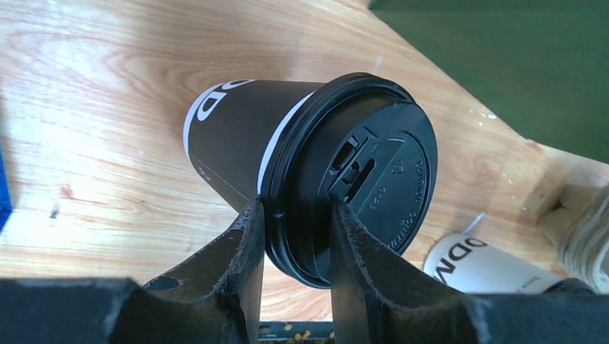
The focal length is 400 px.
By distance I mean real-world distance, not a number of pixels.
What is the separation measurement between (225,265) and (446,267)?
28.7cm

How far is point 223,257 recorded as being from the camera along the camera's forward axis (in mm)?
90

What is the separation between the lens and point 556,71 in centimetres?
19.9

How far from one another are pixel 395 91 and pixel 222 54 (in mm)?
120

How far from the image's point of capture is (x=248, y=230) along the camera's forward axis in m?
0.109

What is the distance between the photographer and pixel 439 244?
35.9cm

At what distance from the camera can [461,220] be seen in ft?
1.225

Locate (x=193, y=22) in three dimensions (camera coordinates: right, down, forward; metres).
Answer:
(-0.063, -0.085, 0.219)

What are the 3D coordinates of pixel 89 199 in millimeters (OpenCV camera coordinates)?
(-127, 16, 231)

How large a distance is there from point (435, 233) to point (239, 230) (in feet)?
0.958

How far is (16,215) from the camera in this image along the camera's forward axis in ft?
0.717

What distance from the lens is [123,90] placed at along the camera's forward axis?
218mm

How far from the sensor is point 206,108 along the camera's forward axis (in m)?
0.196

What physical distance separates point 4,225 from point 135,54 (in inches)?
4.37

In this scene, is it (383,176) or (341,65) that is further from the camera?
(341,65)

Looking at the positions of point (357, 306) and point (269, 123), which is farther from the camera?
point (269, 123)

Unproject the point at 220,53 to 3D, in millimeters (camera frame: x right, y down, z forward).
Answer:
(-50, -70, 231)

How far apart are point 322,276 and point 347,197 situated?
0.031 metres

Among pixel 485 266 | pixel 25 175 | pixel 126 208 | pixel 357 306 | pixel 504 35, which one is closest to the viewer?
pixel 357 306

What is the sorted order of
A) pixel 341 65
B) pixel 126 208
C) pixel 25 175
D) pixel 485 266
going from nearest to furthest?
pixel 25 175 < pixel 126 208 < pixel 341 65 < pixel 485 266

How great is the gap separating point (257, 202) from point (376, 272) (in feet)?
0.205

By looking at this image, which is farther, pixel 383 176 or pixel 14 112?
pixel 14 112

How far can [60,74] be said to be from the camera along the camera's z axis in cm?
20.3
